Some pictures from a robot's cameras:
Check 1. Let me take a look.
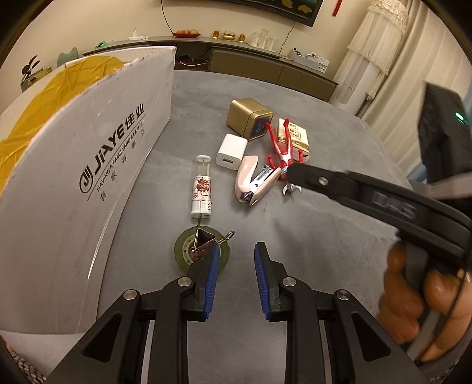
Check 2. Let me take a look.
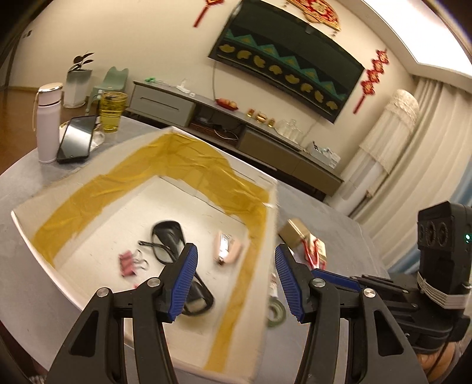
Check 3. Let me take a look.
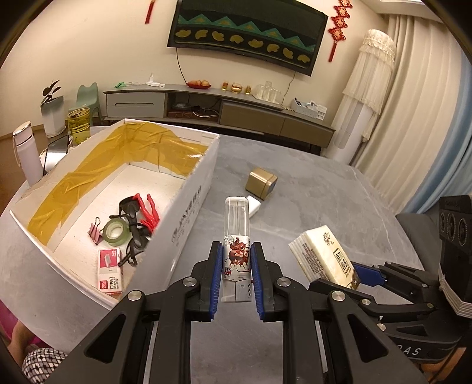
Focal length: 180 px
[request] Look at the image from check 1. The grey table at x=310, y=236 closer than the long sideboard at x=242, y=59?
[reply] yes
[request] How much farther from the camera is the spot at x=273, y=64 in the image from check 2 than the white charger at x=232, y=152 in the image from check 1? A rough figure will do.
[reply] 1075 millimeters
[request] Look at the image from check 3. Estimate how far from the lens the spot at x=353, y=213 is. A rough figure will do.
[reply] around 448 millimeters
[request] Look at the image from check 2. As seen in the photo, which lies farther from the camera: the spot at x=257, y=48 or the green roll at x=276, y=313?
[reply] the spot at x=257, y=48
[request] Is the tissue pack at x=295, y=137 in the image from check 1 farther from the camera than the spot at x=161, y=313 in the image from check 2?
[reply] yes
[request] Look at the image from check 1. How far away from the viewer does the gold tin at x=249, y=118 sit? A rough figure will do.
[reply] around 237 millimeters
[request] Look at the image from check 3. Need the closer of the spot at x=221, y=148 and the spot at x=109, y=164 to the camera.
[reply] the spot at x=109, y=164
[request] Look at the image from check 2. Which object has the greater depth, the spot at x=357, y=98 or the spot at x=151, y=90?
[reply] the spot at x=357, y=98
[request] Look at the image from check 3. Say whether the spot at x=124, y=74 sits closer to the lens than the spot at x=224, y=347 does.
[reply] no
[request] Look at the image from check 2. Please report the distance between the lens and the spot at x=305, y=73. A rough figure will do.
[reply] around 1308 millimeters
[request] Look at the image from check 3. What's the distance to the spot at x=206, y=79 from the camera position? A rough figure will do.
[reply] around 1486 millimeters
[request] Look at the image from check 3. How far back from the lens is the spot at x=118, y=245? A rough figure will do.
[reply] around 234 millimeters
